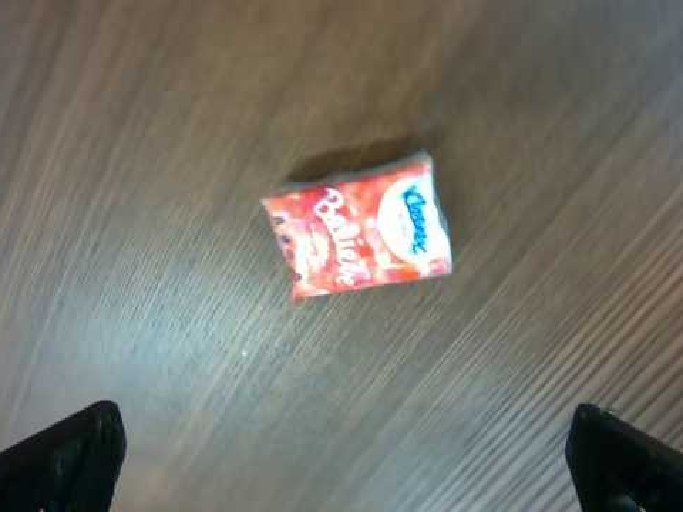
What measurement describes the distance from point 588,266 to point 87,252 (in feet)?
0.83

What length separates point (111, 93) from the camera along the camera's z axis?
0.22 metres

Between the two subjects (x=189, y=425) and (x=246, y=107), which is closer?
(x=246, y=107)

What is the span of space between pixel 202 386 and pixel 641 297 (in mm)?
230

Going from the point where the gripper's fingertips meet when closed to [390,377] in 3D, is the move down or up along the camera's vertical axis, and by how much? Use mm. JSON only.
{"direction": "down", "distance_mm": 30}

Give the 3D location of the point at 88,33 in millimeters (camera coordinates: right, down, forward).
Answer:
(-117, -104, 214)

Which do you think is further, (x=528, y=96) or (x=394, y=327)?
(x=394, y=327)

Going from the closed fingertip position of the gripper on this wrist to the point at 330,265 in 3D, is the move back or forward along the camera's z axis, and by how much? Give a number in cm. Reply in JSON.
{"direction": "forward", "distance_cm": 9.9}

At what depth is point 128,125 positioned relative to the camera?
0.732 ft

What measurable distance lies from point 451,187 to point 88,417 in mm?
175

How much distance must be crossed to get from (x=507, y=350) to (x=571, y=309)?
3.7 cm

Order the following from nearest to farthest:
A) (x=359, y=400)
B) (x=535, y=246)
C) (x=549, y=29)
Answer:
(x=549, y=29) < (x=535, y=246) < (x=359, y=400)

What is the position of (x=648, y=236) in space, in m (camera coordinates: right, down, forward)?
(0.143, -0.009, 0.212)

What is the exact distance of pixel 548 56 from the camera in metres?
0.20

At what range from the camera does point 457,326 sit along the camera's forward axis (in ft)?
0.76

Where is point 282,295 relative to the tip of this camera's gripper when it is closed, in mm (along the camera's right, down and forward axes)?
(-31, -15, 143)

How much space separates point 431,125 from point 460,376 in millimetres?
127

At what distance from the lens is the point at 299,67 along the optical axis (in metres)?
0.21

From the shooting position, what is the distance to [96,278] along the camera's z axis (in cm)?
24.6

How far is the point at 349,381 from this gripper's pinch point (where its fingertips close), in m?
0.15

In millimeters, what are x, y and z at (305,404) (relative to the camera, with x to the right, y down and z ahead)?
(-20, 81, 253)

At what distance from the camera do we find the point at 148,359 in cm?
25.5

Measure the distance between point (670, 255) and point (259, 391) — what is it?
21.7 cm

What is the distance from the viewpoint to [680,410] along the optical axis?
232 mm

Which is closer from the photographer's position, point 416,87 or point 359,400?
point 416,87

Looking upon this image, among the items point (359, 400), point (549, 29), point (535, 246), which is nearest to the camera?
point (549, 29)

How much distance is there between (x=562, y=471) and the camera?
248mm
